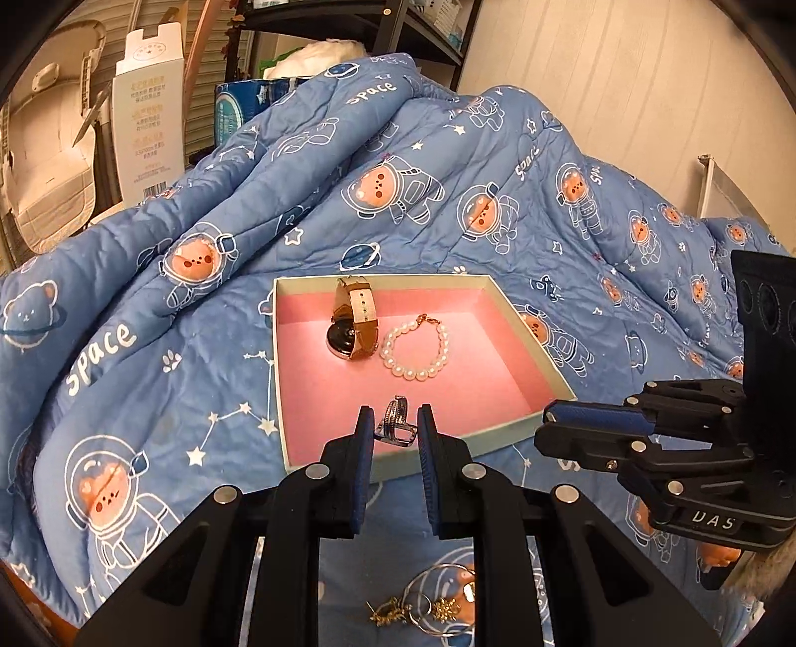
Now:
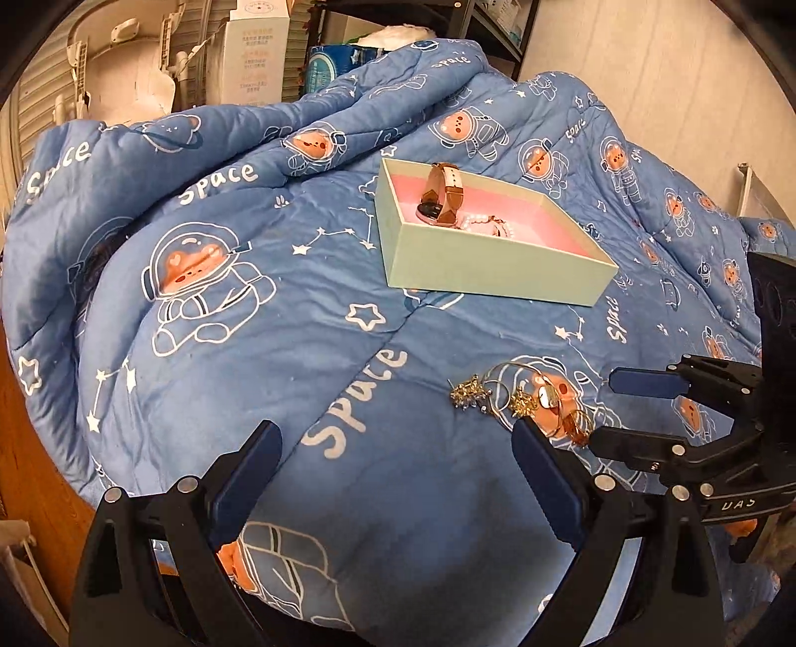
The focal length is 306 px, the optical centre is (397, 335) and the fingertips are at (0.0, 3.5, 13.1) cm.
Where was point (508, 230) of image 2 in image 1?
[442, 334]
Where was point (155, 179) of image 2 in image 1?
[35, 379]
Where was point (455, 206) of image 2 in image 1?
[369, 342]
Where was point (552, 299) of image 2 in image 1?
[495, 448]
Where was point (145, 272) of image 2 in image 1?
[68, 508]
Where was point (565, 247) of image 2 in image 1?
[510, 351]
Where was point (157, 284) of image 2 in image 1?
[83, 513]
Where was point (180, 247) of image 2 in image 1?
[85, 474]
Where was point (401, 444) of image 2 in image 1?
out of view
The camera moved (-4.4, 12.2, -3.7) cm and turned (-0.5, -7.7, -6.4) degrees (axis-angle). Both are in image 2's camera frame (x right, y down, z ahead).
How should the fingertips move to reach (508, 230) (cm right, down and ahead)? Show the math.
Match in image 1: (442, 334)
Lens distortion: too large to triangulate
Estimated depth ~ 30.5 cm
Right of the camera ~ 12.2 cm
Down from the camera ~ -11.5 cm
From the fingertips = (right, down, depth) - fingertips = (12.2, -11.5, 30.5) - (0.0, 3.5, 13.1) = (12.2, -15.0, 17.4) cm
Would the fingertips close on that exact spot? no
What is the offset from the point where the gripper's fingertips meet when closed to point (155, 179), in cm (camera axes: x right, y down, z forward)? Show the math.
Match in image 1: (35, 379)
Lens distortion: too large to triangulate
Estimated depth ~ 15.5 cm
Right of the camera ~ -18.5 cm
Down from the camera ~ -11.9 cm
From the fingertips = (right, down, depth) - fingertips = (-18.5, -11.9, 15.5) - (0.0, 3.5, 13.1) = (-18.5, -15.4, 2.4) cm
Would the fingertips close on that exact spot? no
